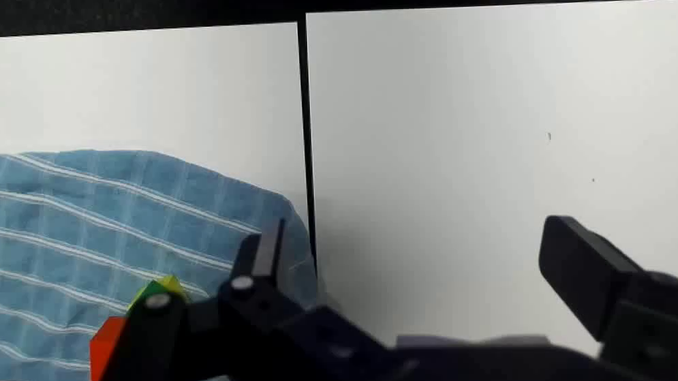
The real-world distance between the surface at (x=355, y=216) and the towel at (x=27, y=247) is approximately 423 millimetres.
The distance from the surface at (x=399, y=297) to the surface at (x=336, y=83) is 296 millimetres.
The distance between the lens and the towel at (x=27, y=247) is 587 millimetres.
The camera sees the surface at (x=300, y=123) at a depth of 555 millimetres.
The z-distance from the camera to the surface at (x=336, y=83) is 543 millimetres.
